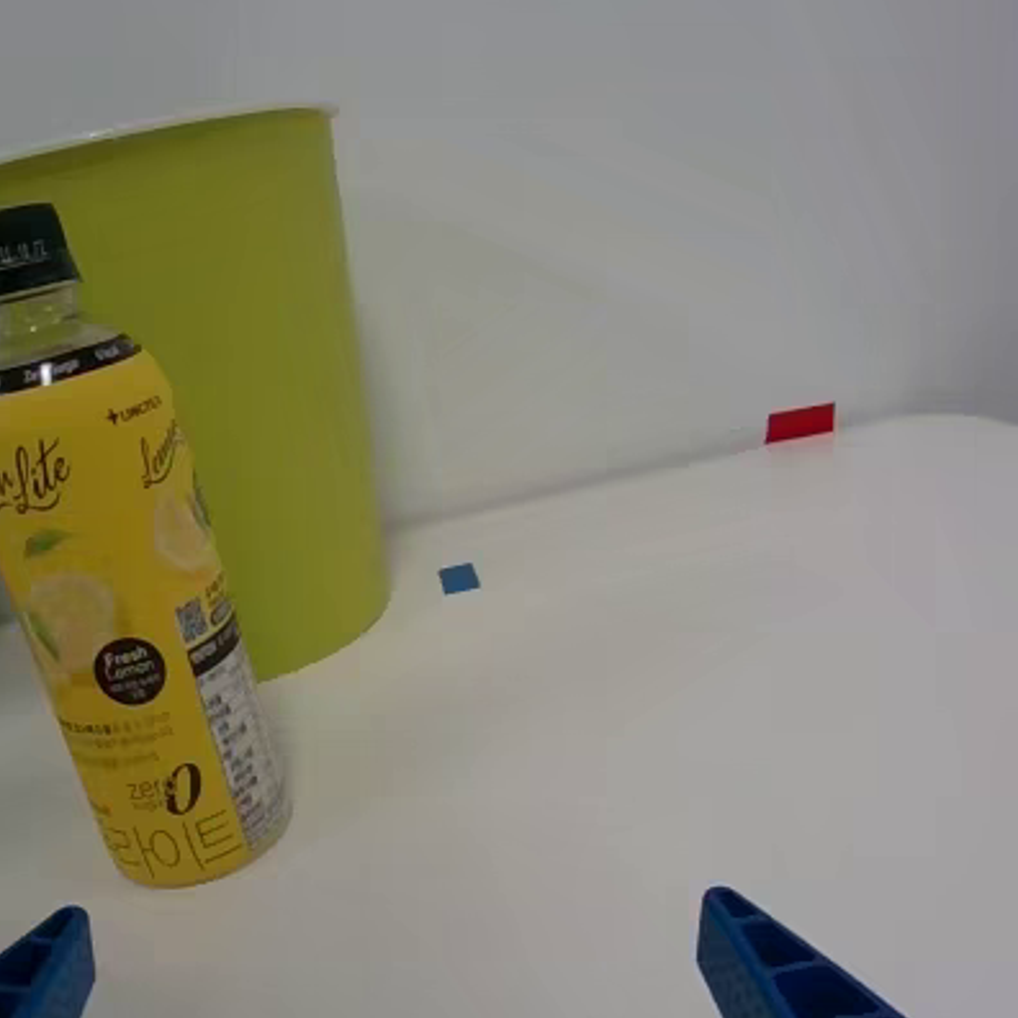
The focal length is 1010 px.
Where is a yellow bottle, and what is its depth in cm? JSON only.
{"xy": [80, 474], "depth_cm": 27.0}
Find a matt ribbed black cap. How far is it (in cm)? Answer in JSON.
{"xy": [21, 248], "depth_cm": 26.1}
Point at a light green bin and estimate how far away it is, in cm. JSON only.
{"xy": [235, 258], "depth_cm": 38.9}
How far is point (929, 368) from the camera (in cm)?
63.1
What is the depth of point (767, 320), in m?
0.606
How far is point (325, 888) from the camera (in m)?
0.314
